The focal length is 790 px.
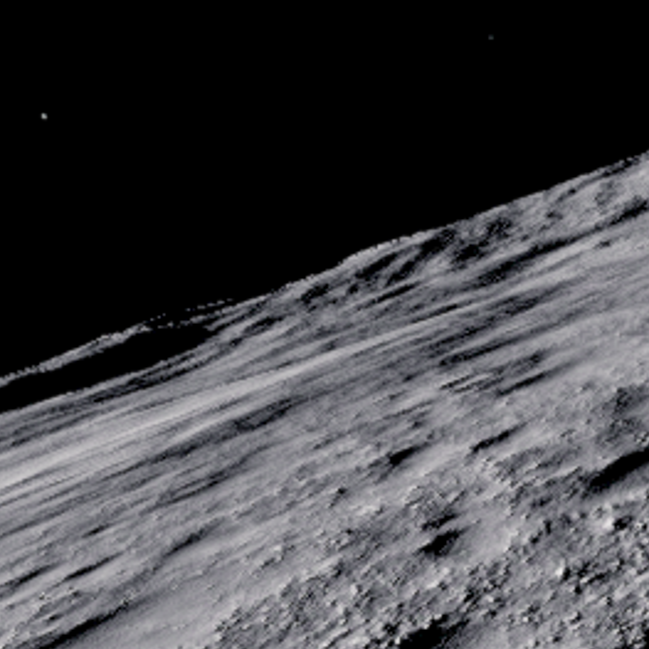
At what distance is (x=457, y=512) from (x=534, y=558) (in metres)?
1.19

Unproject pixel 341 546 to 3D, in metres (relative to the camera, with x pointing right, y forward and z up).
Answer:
(0.12, 5.59, -1.62)

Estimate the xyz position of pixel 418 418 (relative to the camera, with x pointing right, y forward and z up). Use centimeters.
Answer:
(111, 947, -117)

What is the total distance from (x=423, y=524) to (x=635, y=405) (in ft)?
7.81

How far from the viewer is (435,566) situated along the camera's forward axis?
15.3ft

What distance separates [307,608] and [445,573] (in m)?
0.87

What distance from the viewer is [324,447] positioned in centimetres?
964

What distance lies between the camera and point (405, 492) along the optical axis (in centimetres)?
644

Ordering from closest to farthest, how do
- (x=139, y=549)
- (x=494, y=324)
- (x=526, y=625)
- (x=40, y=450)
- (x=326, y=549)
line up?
(x=526, y=625), (x=326, y=549), (x=139, y=549), (x=494, y=324), (x=40, y=450)

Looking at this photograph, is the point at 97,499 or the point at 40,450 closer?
the point at 97,499

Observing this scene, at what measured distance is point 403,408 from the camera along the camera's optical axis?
1052cm

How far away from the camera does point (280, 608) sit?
190 inches

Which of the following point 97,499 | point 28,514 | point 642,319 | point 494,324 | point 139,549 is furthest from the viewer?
point 494,324

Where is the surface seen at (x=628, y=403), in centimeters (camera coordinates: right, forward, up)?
(260, 686, -71)

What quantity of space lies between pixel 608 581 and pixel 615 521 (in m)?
0.72

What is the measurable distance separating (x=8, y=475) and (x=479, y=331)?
14078 mm

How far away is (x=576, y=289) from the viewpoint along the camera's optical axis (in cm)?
1947

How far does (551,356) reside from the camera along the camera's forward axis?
1056cm

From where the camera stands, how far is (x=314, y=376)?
799 inches

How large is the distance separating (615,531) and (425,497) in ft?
6.48

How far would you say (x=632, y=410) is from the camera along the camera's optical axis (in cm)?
658

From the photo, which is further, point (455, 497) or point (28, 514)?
point (28, 514)

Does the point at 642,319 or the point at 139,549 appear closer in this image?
the point at 139,549
